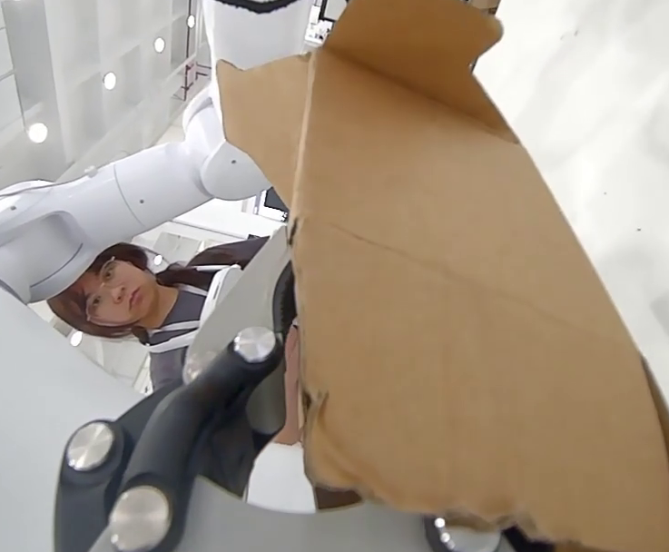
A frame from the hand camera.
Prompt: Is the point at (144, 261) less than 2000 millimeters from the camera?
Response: yes

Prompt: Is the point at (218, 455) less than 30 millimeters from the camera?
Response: no

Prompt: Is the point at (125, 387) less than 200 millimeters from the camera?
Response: no

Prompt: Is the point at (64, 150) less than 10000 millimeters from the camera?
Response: yes

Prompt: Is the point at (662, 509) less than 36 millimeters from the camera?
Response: no

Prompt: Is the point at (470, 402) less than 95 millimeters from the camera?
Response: yes

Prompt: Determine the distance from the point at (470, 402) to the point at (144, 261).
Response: around 987 millimeters

